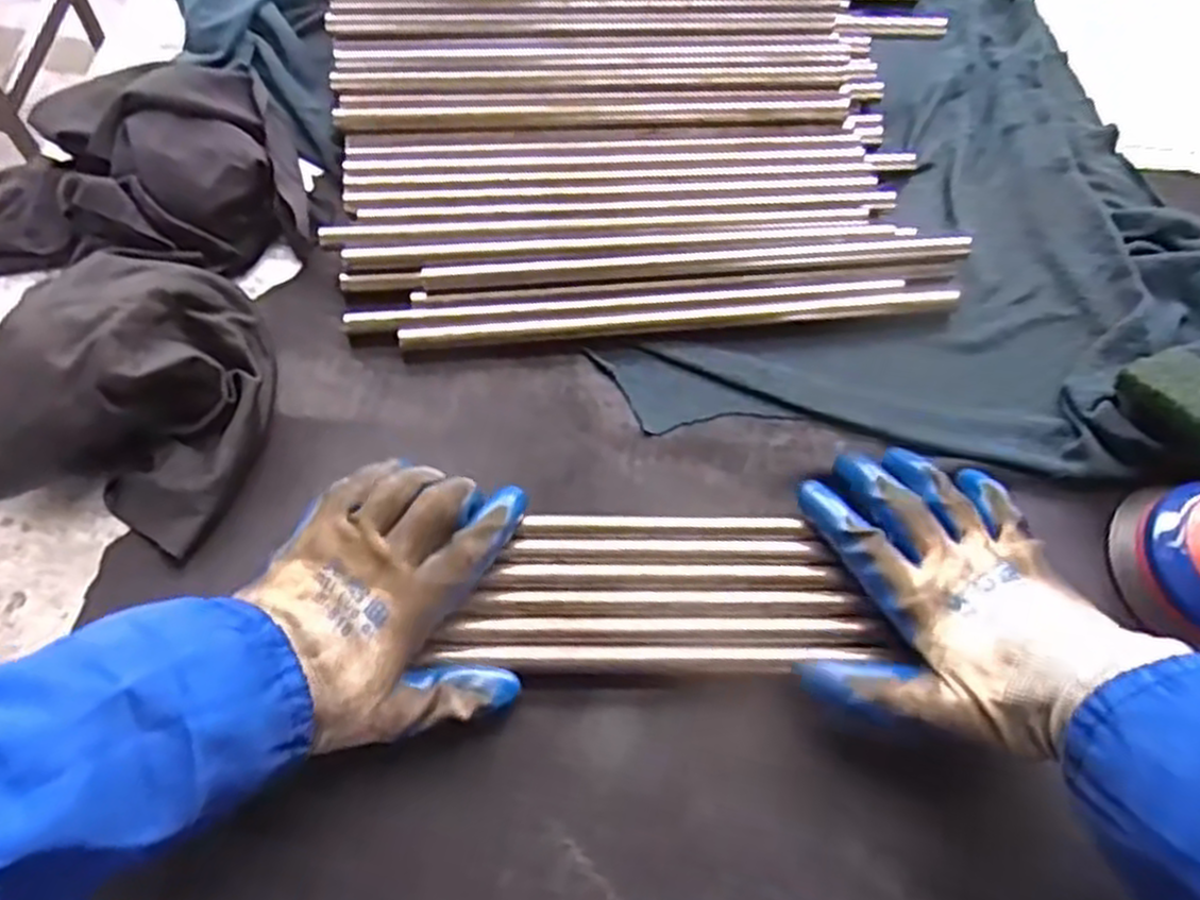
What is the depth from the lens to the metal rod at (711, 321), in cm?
51.8
